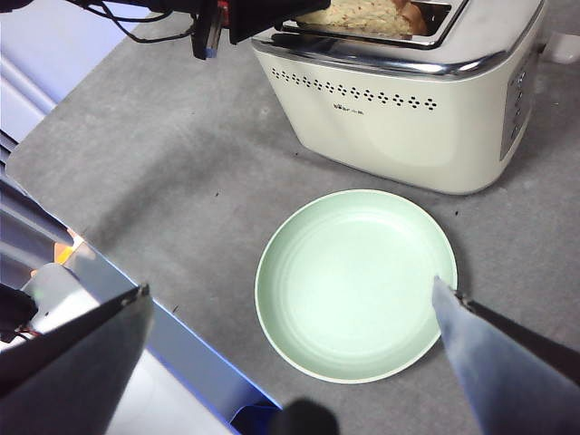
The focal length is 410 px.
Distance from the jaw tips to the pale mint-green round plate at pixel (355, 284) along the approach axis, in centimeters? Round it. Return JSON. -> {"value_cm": 25}
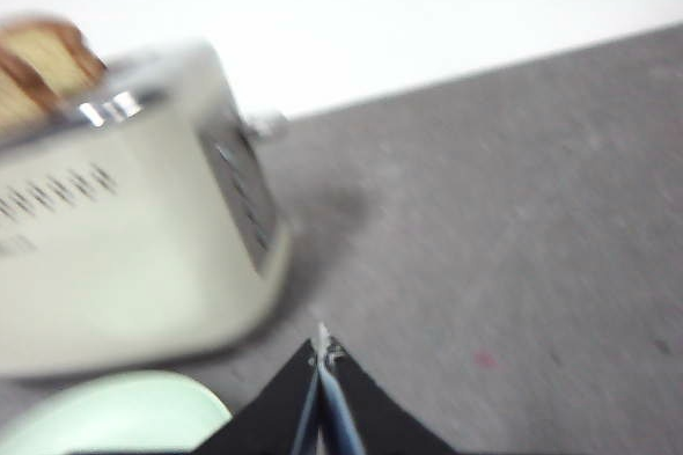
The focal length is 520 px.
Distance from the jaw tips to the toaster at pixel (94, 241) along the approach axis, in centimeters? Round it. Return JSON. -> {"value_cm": 18}
